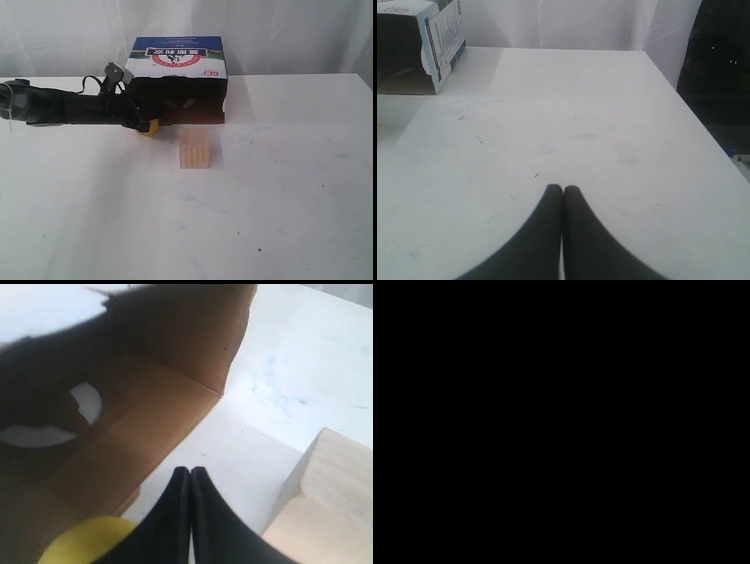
<question>How far are the gripper fingertips from the cube at (326,500)?
A: 5 in B: 3 in</question>
<answer>B</answer>
